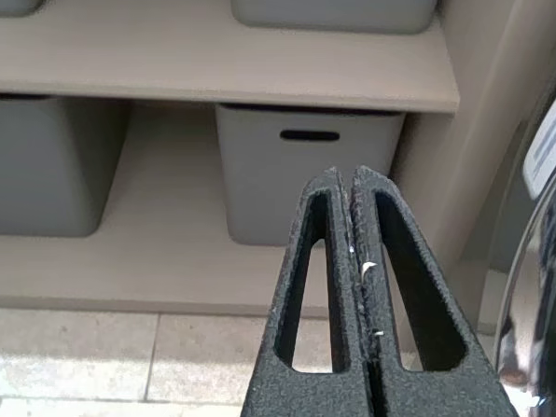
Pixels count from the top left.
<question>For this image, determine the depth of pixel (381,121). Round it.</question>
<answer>About 77 centimeters.</answer>
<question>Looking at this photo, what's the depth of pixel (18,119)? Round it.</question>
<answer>Estimated at 78 centimeters.</answer>
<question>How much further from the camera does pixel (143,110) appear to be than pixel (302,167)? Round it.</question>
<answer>It's 35 centimeters farther away.</answer>
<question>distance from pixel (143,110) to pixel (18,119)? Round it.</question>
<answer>My estimate is 41 centimeters.</answer>
